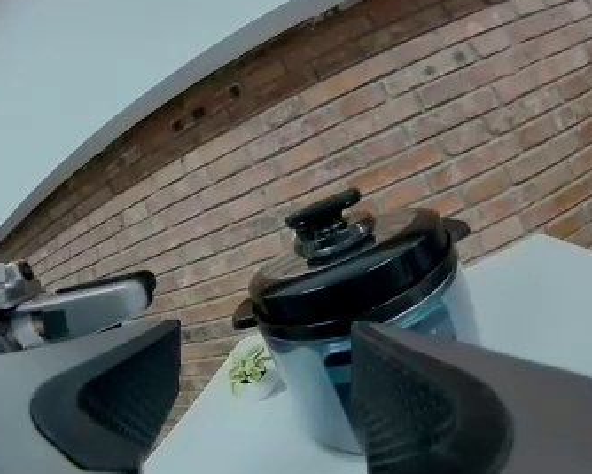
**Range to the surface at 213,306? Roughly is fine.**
0.74 meters

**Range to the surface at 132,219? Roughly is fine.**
0.75 meters

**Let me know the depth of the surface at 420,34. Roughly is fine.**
0.50 meters

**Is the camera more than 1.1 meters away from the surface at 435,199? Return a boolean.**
false

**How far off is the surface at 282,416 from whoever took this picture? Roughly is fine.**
0.39 meters

